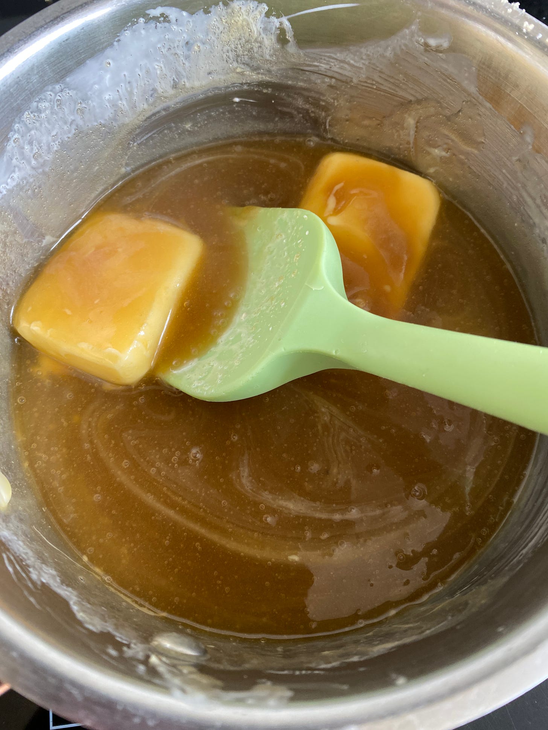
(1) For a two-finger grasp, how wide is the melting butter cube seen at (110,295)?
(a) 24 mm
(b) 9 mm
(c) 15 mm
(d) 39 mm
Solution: d
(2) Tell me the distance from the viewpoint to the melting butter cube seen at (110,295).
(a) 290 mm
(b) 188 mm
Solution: b
